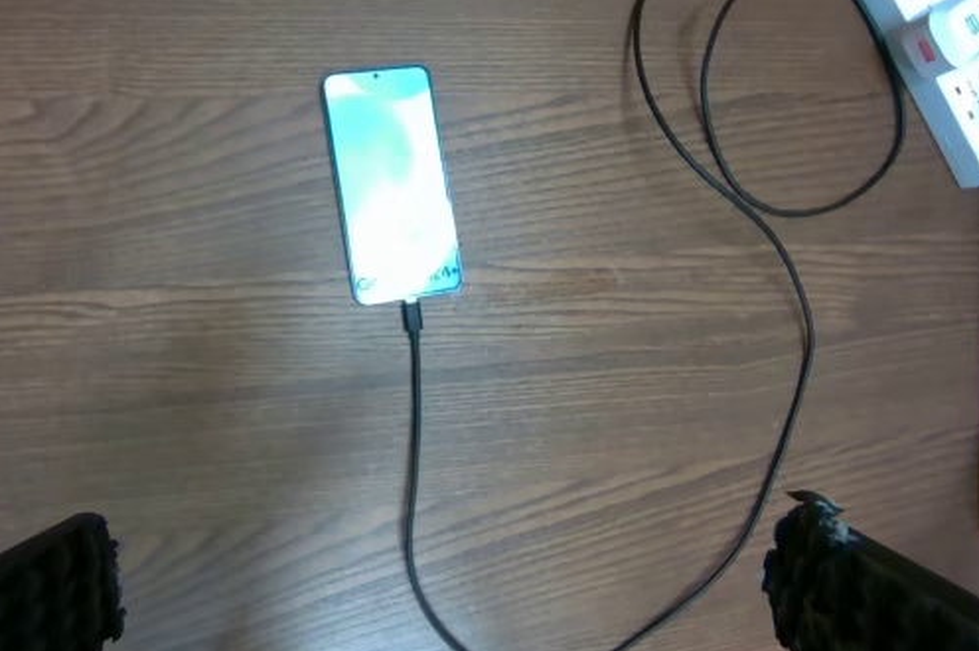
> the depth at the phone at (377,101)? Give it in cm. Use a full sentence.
From the viewpoint of this photo, the phone at (377,101) is 43.7 centimeters away.
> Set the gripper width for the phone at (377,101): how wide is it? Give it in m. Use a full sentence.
The phone at (377,101) has a width of 0.073 meters.
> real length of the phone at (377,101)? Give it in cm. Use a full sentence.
The real-world length of the phone at (377,101) comes to approximately 15.9 centimeters.
